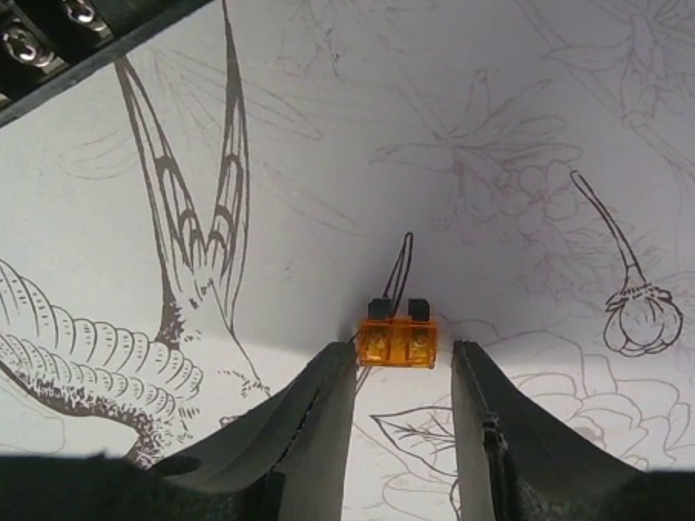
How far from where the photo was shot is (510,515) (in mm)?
59

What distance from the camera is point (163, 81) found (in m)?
0.121

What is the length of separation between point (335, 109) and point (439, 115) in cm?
2.0

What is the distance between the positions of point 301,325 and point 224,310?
1.9 centimetres

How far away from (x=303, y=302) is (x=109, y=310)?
1.86 inches

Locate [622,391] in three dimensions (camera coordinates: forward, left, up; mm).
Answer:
(151, -72, -35)

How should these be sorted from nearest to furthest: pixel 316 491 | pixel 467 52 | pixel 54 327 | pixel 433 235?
pixel 316 491 → pixel 467 52 → pixel 433 235 → pixel 54 327

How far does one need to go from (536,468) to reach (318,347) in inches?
3.43

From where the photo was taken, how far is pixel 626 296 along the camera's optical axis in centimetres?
13.5

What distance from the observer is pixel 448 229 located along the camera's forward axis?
0.430 feet

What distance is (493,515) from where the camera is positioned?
70 mm

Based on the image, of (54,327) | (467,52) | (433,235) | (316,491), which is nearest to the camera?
(316,491)

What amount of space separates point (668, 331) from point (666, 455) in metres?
0.047

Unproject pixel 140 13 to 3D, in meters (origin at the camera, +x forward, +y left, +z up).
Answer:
(0.088, 0.029, 0.034)

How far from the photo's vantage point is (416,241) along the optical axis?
13.3 cm

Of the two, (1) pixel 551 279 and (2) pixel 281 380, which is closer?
(1) pixel 551 279

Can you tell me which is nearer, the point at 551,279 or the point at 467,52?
the point at 467,52

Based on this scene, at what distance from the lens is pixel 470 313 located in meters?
0.142

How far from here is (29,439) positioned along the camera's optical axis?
0.589 feet

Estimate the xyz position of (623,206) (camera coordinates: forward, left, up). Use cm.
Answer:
(12.4, -5.9, 1.2)

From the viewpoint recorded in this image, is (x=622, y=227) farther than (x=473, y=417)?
Yes

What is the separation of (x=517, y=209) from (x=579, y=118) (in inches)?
0.88

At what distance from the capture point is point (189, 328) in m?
0.153
